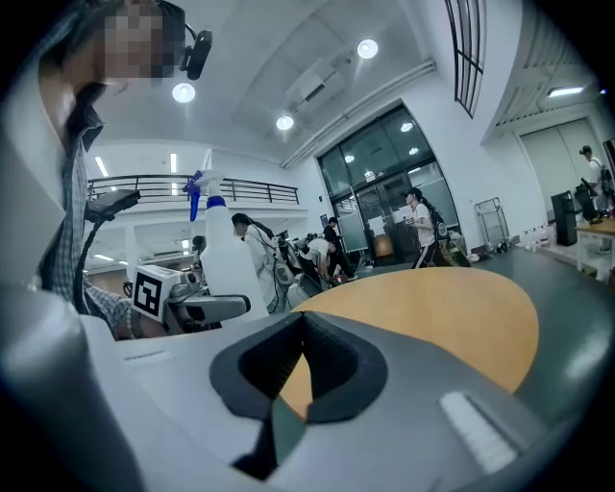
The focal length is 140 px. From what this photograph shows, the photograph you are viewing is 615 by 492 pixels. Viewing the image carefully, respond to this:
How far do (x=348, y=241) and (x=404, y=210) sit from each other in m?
1.662

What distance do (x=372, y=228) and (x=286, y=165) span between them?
3303 millimetres

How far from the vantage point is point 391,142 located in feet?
9.312

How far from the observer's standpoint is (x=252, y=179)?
3.674 meters

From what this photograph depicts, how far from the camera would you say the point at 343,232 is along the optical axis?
407.3cm

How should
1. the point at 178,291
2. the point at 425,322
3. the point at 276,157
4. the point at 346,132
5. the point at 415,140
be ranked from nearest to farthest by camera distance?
the point at 178,291
the point at 425,322
the point at 415,140
the point at 346,132
the point at 276,157

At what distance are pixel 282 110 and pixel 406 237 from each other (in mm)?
4458

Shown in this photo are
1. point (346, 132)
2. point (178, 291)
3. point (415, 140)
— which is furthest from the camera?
point (346, 132)

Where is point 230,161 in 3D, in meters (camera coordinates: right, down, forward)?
(-2.129, -2.192, 3.375)

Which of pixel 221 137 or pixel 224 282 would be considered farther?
pixel 221 137

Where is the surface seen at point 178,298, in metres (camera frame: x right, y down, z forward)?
(-0.173, 0.075, 0.148)

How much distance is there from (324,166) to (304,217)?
1.713 meters

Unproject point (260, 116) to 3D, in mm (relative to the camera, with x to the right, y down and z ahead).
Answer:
(-1245, -3296, 2998)

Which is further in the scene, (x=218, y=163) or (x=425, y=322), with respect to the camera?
(x=218, y=163)

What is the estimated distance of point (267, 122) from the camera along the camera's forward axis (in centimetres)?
322.8

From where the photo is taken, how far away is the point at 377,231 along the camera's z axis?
3.498m

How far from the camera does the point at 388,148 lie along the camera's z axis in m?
2.922

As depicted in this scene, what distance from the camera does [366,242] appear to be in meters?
3.632

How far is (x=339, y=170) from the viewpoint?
152.49 inches

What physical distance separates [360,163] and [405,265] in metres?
2.776

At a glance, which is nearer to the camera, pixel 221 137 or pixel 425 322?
pixel 425 322

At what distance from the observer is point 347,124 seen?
123.06 inches

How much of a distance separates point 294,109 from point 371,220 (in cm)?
355.1
